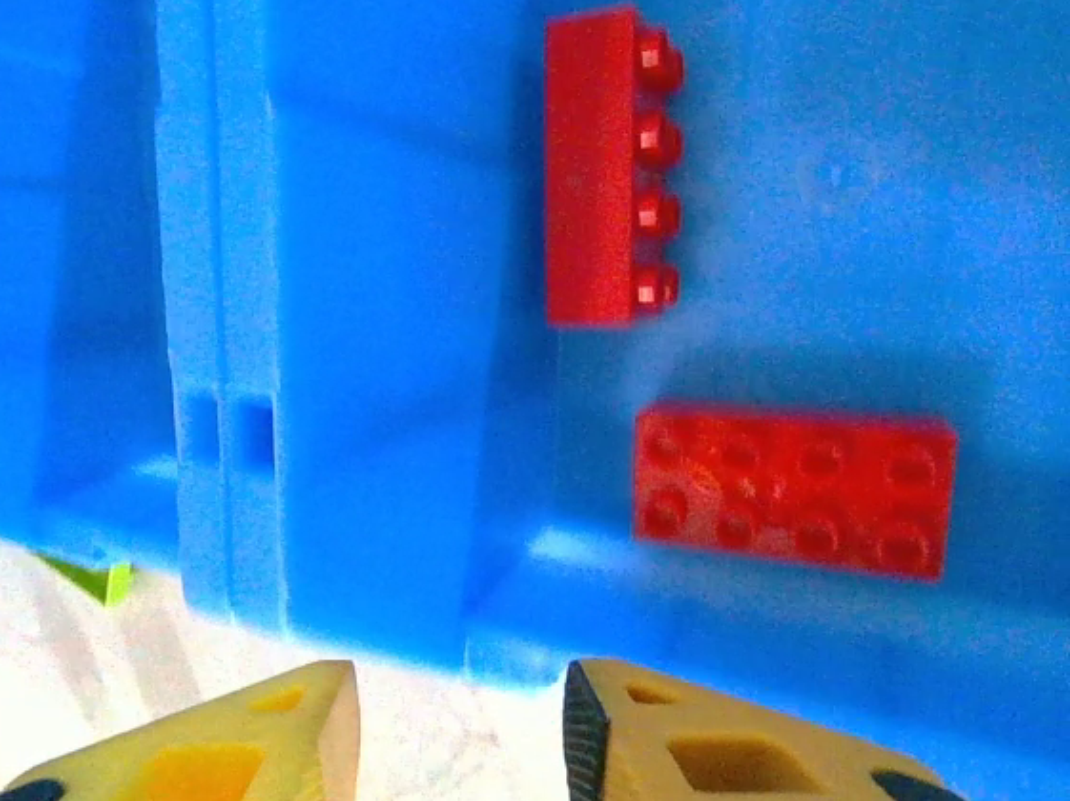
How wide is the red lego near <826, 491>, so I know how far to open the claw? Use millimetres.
31 mm, roughly.
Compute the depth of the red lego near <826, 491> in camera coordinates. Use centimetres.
That's 15.7 cm.
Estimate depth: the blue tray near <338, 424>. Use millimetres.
Around 120 mm.
